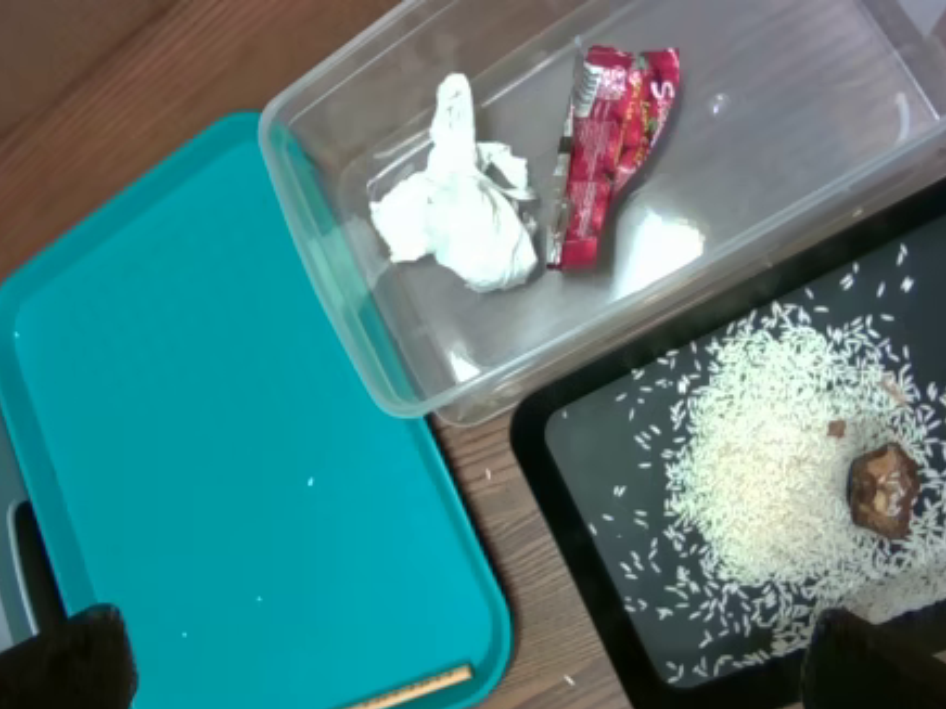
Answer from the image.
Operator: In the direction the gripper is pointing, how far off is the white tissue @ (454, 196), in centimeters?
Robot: ~32.7 cm
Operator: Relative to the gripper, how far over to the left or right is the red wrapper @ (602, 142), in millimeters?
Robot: 71 mm to the right
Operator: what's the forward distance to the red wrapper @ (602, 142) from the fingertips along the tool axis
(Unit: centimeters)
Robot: ~32.6 cm
